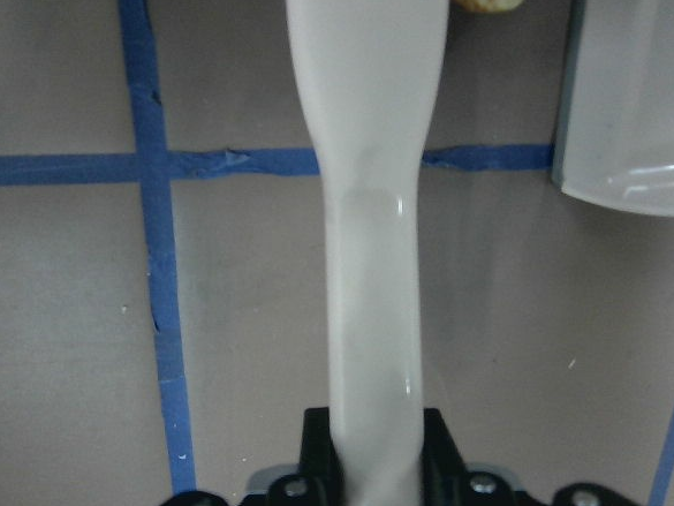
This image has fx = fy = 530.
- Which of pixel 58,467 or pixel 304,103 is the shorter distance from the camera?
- Pixel 304,103
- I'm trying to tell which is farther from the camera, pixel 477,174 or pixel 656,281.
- Pixel 656,281
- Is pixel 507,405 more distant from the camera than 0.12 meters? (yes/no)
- Yes
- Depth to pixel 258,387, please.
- Around 0.219 meters
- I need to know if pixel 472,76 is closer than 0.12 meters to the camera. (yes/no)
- No
